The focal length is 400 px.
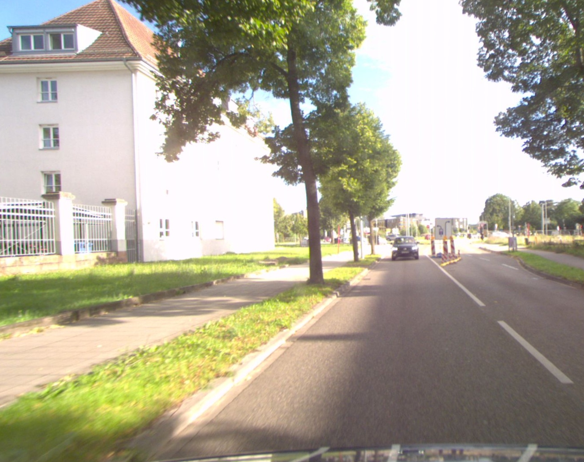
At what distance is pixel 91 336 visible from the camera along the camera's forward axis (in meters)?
7.96

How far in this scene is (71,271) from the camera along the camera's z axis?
21.2 m

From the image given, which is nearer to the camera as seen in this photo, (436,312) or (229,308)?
(436,312)

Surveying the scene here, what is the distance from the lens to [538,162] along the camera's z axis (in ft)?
37.9

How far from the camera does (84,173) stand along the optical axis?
2728 centimetres

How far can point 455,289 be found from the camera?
1174 centimetres

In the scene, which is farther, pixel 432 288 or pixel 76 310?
pixel 432 288

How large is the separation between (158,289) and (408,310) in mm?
7731

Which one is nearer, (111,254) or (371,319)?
(371,319)

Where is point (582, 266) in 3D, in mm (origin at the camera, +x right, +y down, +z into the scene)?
(13992, 1677, 16727)

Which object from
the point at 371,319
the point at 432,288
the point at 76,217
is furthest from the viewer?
the point at 76,217

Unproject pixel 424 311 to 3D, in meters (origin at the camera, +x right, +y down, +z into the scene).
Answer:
(3.05, 1.83, 8.74)

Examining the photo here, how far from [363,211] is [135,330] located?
1572 cm

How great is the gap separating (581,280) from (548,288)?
1218 millimetres

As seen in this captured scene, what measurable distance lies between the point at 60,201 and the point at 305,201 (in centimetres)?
1336

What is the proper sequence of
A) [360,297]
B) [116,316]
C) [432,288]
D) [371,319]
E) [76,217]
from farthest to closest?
[76,217]
[432,288]
[360,297]
[116,316]
[371,319]

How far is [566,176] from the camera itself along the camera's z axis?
35.8 ft

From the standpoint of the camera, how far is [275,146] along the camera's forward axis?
1334 cm

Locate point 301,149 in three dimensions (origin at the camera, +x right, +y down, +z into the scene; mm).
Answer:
(437, -2392, 12272)

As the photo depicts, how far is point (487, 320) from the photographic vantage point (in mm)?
7244

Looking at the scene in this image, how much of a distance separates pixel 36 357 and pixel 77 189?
22.6 metres

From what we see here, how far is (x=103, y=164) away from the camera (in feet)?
88.5

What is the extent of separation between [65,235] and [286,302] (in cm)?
1466
